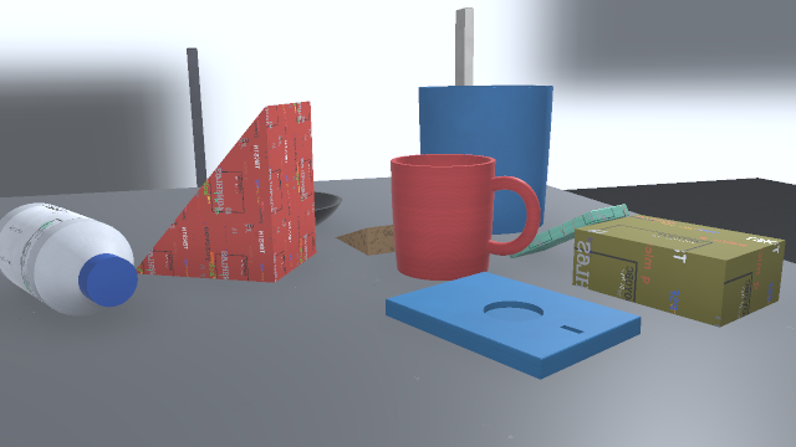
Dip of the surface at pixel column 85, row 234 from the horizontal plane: 34 deg
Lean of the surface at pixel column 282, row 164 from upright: 0 deg
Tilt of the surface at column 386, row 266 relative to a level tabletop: 0 deg
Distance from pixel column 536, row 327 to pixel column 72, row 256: 11 in
